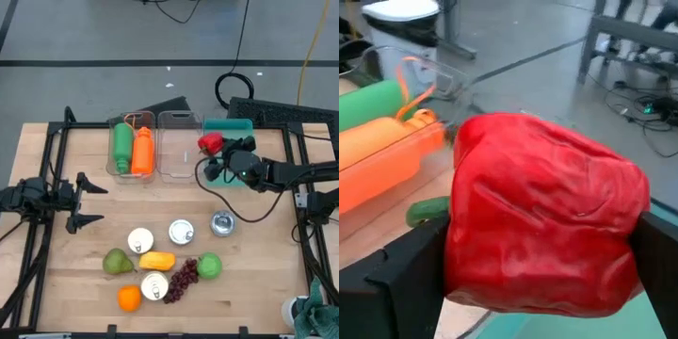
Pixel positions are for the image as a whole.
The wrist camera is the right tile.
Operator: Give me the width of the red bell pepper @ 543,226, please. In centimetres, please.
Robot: Approximately 5.2 cm
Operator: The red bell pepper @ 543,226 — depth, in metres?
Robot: Approximately 0.077 m
